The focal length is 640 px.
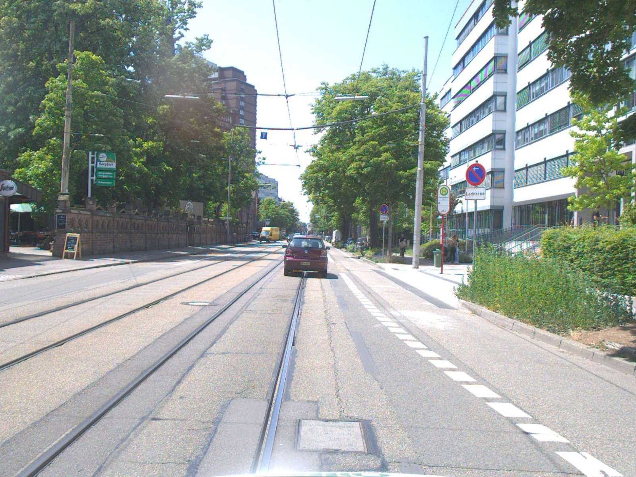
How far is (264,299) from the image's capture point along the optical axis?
15123mm

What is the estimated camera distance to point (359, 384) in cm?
655

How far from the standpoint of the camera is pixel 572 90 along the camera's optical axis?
41.2 feet

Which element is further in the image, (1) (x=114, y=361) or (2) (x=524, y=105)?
(2) (x=524, y=105)

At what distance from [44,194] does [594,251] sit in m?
28.0

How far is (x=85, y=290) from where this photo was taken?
15773 millimetres

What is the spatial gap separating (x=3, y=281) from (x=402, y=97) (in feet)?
101

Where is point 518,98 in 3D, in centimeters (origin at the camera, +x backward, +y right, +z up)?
(-5384, 1676, 1115)

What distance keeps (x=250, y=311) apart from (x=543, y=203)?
129ft

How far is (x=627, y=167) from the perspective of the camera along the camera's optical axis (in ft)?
76.1

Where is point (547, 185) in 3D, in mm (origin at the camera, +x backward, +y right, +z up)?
(-45890, 16327, 3616)

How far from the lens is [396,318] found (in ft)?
40.4

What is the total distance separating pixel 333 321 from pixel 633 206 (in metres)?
19.3

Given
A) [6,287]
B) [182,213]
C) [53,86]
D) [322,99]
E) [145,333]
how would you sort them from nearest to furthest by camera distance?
[145,333], [6,287], [53,86], [322,99], [182,213]

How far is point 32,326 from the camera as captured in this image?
9907 millimetres

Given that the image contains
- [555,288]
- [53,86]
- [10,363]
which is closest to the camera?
[10,363]

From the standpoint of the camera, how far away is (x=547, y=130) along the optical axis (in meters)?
46.7

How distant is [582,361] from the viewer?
874cm

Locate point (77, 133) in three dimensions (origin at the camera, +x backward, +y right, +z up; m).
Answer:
(-35.70, -13.51, 5.61)

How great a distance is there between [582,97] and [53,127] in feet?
98.6

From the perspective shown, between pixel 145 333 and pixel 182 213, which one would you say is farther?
pixel 182 213

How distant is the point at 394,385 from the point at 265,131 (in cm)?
2549

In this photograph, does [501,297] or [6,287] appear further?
[6,287]
